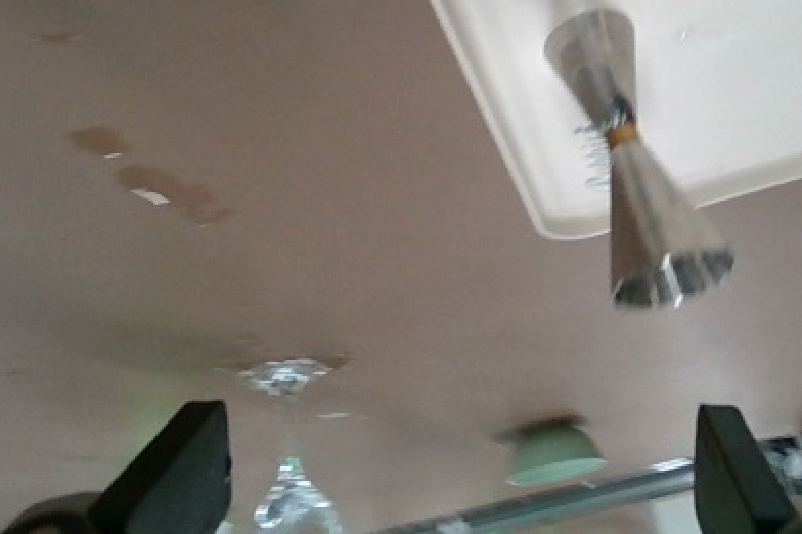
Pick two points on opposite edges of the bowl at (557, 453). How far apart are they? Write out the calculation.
True span ≈ 10.8 cm
Edges: (513, 461), (591, 442)
Span in pixels = √((591 - 513)² + (461 - 442)²) = 80 px
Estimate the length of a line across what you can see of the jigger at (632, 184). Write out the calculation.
True span ≈ 12.5 cm
Edges: (561, 24), (684, 299)
Span in pixels = √((684 - 561)² + (299 - 24)²) = 301 px
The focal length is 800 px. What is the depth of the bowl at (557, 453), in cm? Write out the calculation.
Distance from the camera = focal length × true span / span in pixels = 800 × 10.8 / 80 = 108.0 cm
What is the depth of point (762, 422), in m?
1.485
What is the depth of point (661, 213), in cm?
28.7
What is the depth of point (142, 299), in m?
0.485
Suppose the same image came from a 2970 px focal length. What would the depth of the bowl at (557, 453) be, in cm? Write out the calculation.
Distance from the camera = focal length × true span / span in pixels = 2970 × 10.8 / 80 = 401.0 cm
